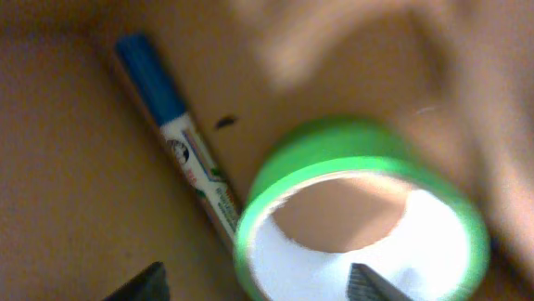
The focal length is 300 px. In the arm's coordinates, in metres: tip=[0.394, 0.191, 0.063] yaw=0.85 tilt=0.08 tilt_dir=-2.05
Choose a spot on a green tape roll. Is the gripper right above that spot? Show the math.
Green tape roll: pixel (361, 223)
Where the gripper would land: (265, 231)
Error right in the picture ~ 0.049 m
Error up in the picture ~ -0.027 m (measured parallel to the ground, though from here the point appears above the landing spot)
Picture right, in the arm's axes = (cos(yaw), sin(yaw)) = (cos(0.85), sin(0.85)) = (0.660, 0.751)
Picture up, in the arm's axes = (-sin(yaw), cos(yaw)) = (-0.751, 0.660)
Move = error right * picture right + error up * picture up = 0.049 * (0.660, 0.751) + (-0.027) * (-0.751, 0.660) = (0.053, 0.019) m
New position = tip + move = (0.394, 0.191) + (0.053, 0.019) = (0.447, 0.210) m
Length of the move = sqrt(0.053**2 + 0.019**2) = 0.056 m
Lined up (within 0.02 m)? 0.056 >= 0.02, so no
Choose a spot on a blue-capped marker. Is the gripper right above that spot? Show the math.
Blue-capped marker: pixel (175, 131)
Where the gripper would land: (265, 231)
Error right in the picture ~ -0.046 m
Error up in the picture ~ 0.025 m
Picture right, in the arm's axes = (cos(yaw), sin(yaw)) = (cos(0.85), sin(0.85)) = (0.660, 0.751)
Picture up, in the arm's axes = (-sin(yaw), cos(yaw)) = (-0.751, 0.660)
Move = error right * picture right + error up * picture up = -0.046 * (0.660, 0.751) + 0.025 * (-0.751, 0.660) = (-0.049, -0.018) m
New position = tip + move = (0.394, 0.191) + (-0.049, -0.018) = (0.345, 0.173) m
Length of the move = sqrt((-0.049)**2 + (-0.018)**2) = 0.052 m
Lined up (within 0.02 m)? 0.052 >= 0.02, so no
